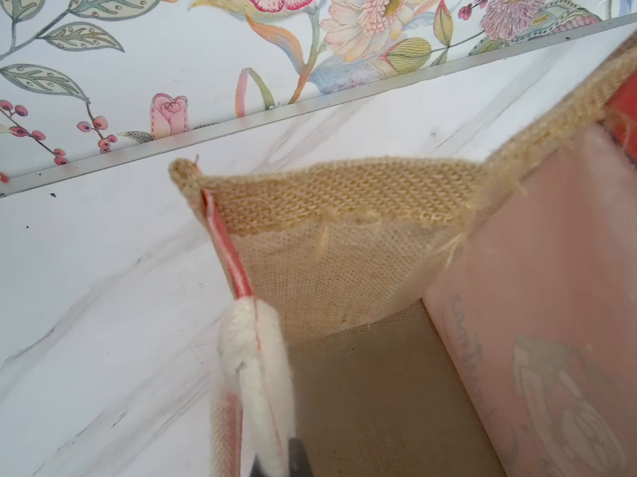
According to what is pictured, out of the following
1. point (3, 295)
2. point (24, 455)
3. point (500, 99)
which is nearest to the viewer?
point (24, 455)

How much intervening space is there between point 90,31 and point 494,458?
47.9 cm

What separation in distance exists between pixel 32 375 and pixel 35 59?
0.27 m

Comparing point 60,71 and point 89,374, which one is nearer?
point 89,374

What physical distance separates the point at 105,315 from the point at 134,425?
0.10 metres

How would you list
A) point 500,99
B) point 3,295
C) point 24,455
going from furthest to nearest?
point 500,99 → point 3,295 → point 24,455

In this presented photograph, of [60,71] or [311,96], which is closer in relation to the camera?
[60,71]

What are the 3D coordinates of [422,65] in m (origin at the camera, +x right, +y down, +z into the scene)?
(0.131, -0.209, 0.490)

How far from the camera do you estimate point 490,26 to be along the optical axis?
1.595 ft

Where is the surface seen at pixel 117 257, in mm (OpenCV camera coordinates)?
(-206, 18, 342)

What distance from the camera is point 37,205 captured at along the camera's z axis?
1.181 feet

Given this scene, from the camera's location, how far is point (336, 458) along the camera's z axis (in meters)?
0.28

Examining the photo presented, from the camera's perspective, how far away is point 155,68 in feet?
1.18

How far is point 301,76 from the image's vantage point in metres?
0.43

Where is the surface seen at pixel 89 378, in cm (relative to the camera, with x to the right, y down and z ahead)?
(-20.5, 11.7, 29.1)

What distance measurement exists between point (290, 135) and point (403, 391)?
0.28 m

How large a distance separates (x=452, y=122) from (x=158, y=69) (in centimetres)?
32.8

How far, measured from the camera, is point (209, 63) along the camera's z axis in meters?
0.38

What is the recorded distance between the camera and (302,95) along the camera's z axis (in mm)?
454

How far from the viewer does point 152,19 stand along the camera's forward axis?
325mm

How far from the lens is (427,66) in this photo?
0.49 m

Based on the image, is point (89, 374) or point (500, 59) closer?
point (89, 374)

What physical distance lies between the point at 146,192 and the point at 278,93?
0.632 ft
